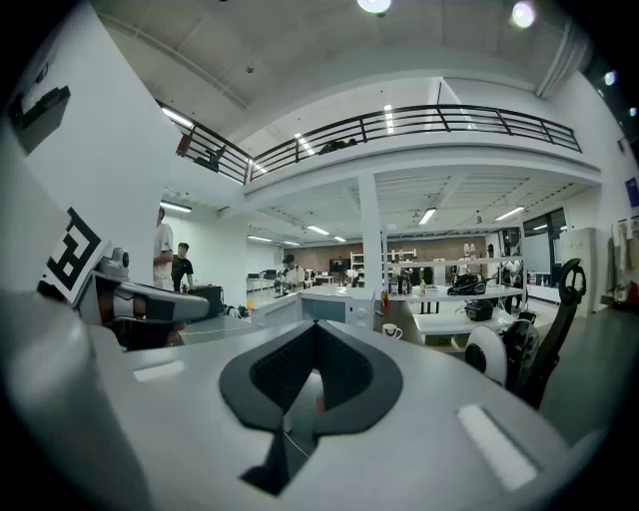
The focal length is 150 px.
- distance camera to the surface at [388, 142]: 1.54 metres
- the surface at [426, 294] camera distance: 1.57 metres
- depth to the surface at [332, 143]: 2.24 metres
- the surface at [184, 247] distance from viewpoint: 2.29 metres
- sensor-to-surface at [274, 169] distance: 2.81 metres
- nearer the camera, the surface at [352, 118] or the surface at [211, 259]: The surface at [352, 118]
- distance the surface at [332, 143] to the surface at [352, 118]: 0.56 metres
